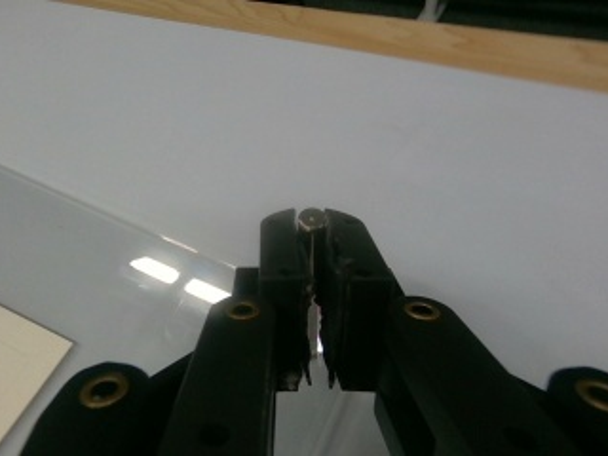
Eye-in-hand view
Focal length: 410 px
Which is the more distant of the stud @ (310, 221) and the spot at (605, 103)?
The spot at (605, 103) is further away.
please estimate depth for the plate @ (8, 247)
Roughly 0.168 m from the viewpoint.
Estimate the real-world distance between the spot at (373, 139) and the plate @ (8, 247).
Roughly 0.173 m.
